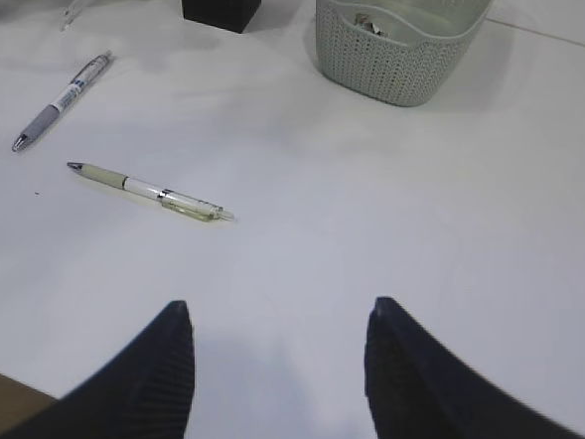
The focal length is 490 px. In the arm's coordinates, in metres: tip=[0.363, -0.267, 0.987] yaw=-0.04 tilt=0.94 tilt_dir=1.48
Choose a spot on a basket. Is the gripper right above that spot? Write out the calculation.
Basket: at (390, 45)
Where the gripper would land: (247, 421)
Error right in the picture ≈ 0.121 m
Error up in the picture ≈ 0.303 m
Picture right, in the arm's axes = (cos(yaw), sin(yaw)) = (cos(-0.04), sin(-0.04)) = (0.999, -0.040)
Picture up, in the arm's axes = (-sin(yaw), cos(yaw)) = (0.040, 0.999)
Move = error right * picture right + error up * picture up = 0.121 * (0.999, -0.040) + 0.303 * (0.040, 0.999) = (0.133, 0.298) m
Goal = tip + move = (0.363, -0.267) + (0.133, 0.298) = (0.496, 0.031) m
Distance to move = sqrt(0.133^2 + 0.298^2) = 0.326 m
Lined up (within 0.02 m)? 0.326 >= 0.02, so no
